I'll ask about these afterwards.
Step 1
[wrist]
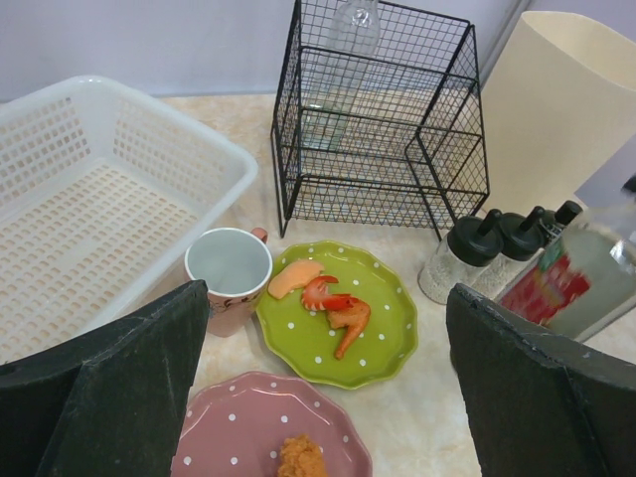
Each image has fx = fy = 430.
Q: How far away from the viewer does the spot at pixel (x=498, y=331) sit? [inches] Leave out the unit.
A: 4.0
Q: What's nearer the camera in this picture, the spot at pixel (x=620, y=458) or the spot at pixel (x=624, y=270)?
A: spot at pixel (x=620, y=458)
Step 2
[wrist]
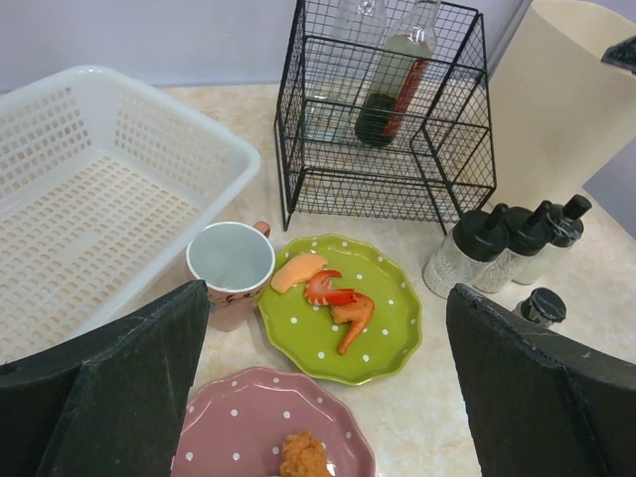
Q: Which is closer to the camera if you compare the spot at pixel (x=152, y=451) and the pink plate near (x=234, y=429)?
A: spot at pixel (x=152, y=451)
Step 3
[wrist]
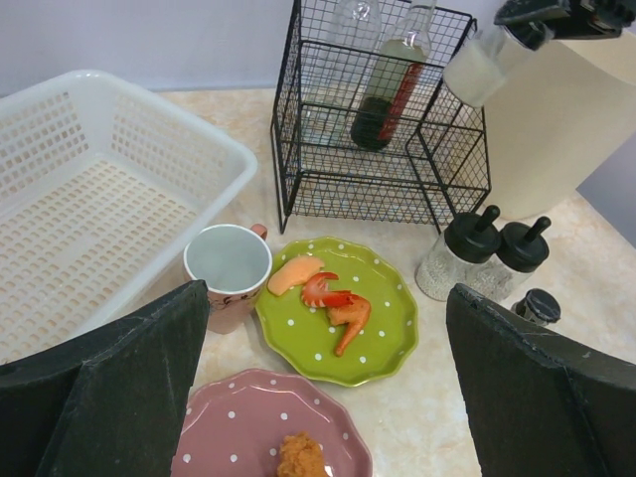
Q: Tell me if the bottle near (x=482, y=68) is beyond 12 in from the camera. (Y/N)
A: Y.
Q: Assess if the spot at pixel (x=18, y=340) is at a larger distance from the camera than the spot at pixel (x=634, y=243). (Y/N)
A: N.
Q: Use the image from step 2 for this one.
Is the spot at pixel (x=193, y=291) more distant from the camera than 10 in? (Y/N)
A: N.
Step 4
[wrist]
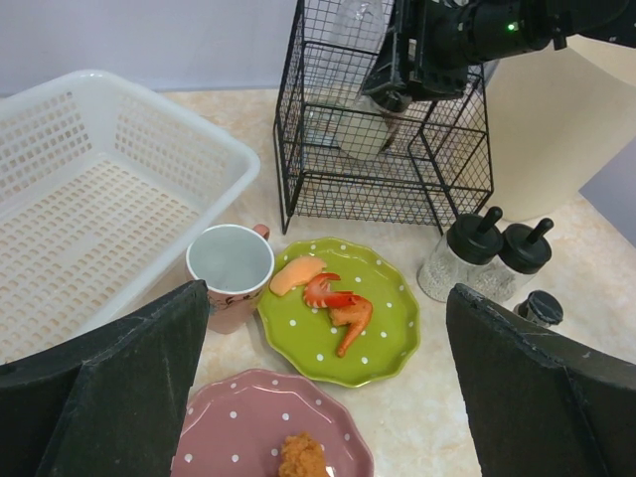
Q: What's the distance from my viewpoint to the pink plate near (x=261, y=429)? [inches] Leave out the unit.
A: 15.8
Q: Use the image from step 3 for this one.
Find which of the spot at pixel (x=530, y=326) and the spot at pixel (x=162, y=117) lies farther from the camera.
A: spot at pixel (x=162, y=117)
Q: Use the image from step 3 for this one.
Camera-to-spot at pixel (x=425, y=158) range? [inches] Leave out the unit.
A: 28.6
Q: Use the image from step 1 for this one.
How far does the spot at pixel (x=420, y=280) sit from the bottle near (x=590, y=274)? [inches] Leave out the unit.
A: 12.6
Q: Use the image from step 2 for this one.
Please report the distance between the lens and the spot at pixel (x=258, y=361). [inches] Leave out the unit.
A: 17.7
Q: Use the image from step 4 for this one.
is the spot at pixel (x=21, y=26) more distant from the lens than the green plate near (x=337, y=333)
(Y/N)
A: Y.
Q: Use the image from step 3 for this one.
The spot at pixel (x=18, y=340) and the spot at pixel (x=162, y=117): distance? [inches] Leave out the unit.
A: 11.1
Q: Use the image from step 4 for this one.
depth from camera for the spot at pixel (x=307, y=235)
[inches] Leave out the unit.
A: 22.9
